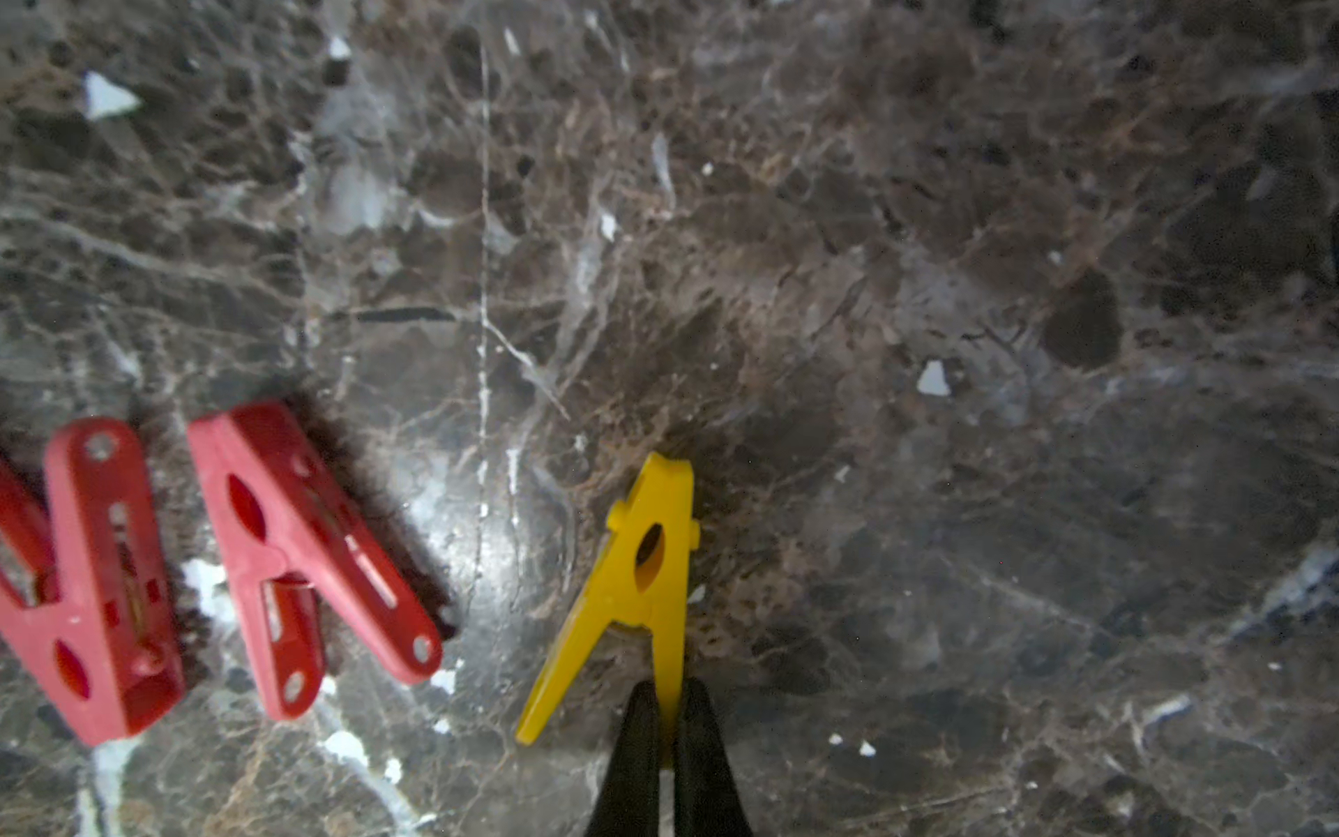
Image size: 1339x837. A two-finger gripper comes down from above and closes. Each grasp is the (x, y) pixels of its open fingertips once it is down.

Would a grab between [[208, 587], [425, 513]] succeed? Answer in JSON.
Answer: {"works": true}

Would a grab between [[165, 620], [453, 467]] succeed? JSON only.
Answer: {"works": false, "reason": "blocked"}

